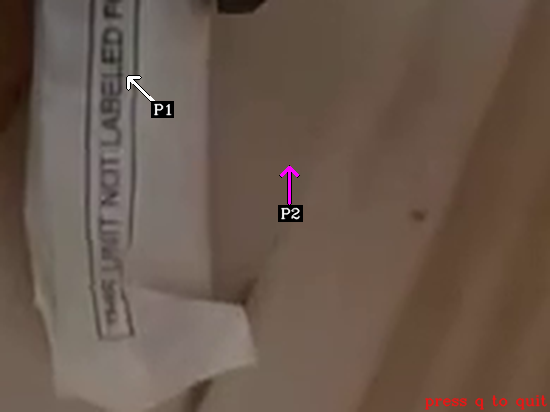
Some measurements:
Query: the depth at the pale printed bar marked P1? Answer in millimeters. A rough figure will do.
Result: 103
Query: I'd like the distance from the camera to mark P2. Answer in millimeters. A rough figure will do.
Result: 122
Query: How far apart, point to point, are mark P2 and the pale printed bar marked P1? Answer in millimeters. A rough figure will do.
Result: 29
